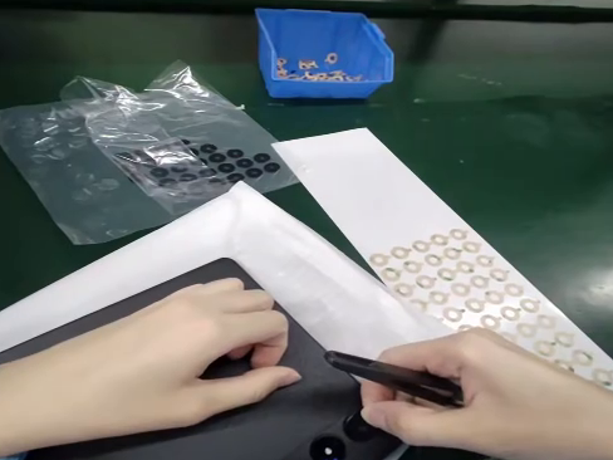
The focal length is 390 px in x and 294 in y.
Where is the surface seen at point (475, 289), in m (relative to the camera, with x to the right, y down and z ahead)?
(0.118, 0.056, 0.273)

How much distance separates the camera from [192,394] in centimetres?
14.5

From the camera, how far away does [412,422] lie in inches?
5.86

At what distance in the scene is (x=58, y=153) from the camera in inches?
12.22

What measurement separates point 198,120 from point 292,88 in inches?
4.56

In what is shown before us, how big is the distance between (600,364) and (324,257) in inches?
7.78

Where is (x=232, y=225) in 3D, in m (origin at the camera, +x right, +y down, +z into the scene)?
(-0.047, -0.003, 0.246)

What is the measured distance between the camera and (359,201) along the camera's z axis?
0.32 metres

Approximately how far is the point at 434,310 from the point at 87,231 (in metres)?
0.24

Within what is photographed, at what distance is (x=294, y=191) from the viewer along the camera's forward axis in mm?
317

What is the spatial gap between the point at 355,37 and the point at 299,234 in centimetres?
36.5

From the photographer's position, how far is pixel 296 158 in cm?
34.2

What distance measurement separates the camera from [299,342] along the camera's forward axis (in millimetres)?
201

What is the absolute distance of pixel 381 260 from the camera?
0.28 meters

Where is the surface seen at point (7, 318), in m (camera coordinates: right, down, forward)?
(-0.154, 0.061, 0.193)

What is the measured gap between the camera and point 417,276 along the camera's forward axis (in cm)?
27.4
